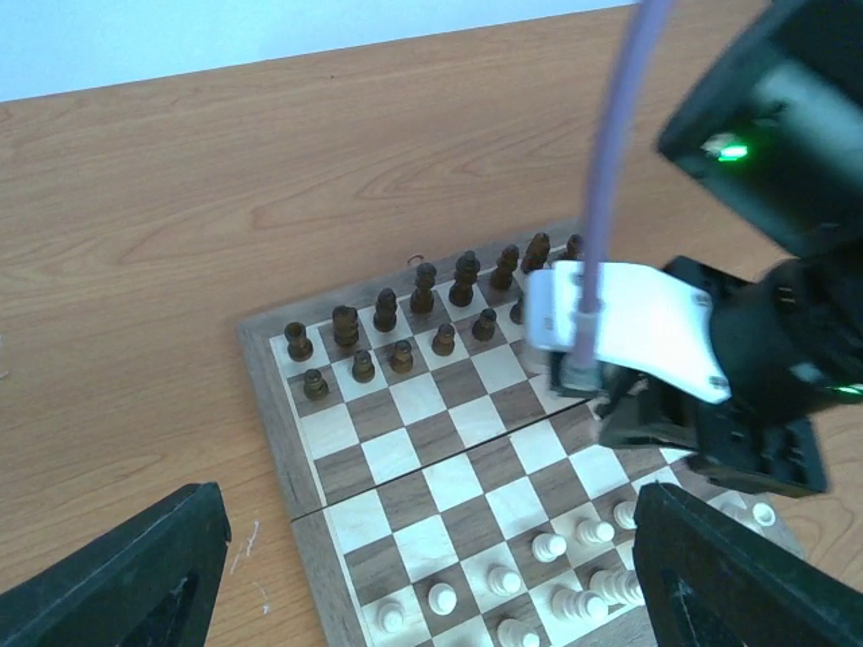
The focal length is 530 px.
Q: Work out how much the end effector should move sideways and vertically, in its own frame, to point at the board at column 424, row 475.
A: Left by 0.4cm and down by 15.1cm.
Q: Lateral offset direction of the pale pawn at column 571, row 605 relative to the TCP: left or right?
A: Right.
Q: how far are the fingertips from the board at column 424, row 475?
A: 24.1cm.
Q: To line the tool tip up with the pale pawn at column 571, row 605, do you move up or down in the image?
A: Down.
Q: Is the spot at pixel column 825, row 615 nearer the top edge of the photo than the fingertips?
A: No.
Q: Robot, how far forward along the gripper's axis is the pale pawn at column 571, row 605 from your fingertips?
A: 13.4cm.
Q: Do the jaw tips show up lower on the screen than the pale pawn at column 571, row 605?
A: No.
